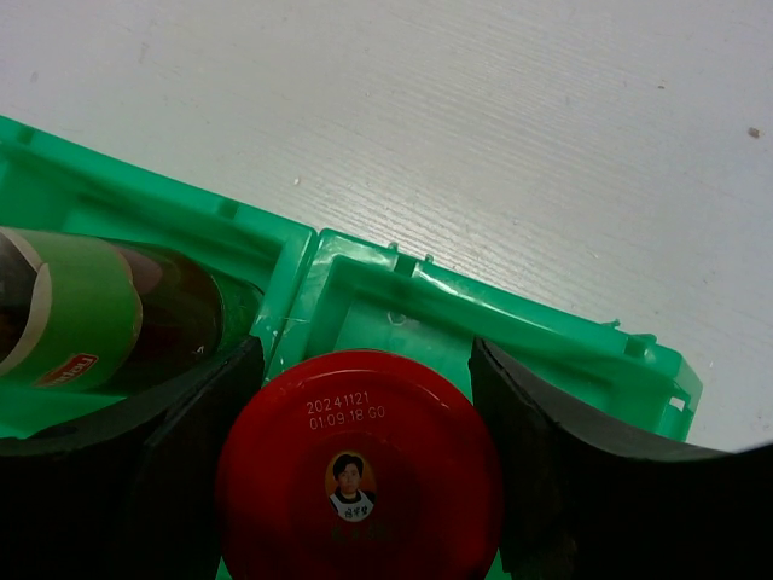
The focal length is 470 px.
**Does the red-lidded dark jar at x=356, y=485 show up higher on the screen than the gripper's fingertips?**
No.

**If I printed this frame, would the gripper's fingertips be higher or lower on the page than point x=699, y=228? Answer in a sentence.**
The gripper's fingertips are lower in the frame.

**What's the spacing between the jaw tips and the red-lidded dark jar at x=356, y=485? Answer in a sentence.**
Measured from the fingertips, the red-lidded dark jar at x=356, y=485 is 6.0 cm away.

